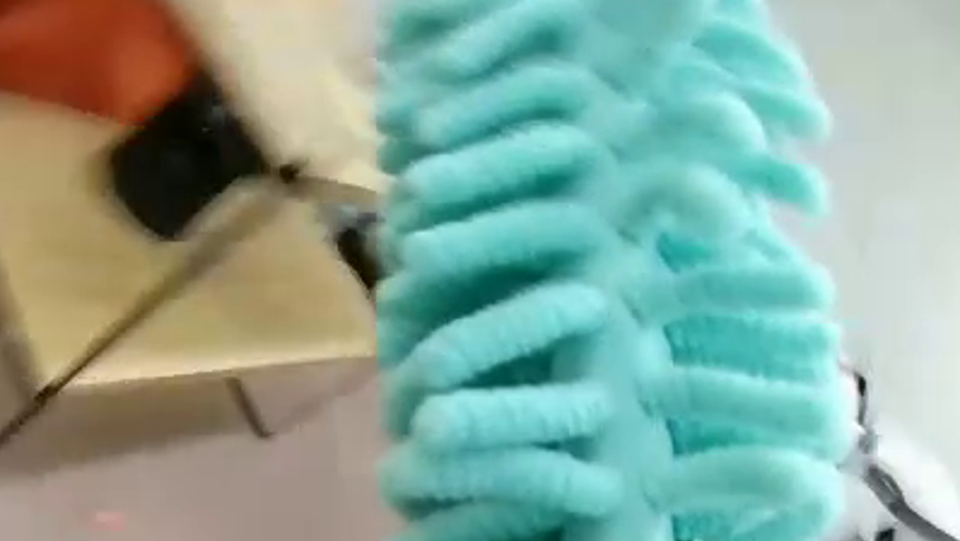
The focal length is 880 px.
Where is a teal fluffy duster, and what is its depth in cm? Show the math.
Pixel: (613, 341)
Opposite edges: (378, 310), (827, 312)
Size in the image = √((827 − 378)² + (312 − 310)²) = 449 px
True size ≈ 5.9 cm
Distance = focal length × true size / size in the image = 880 × 5.9 / 449 = 11.6 cm
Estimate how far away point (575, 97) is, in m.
0.11
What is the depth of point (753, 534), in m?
0.11
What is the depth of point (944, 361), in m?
2.56
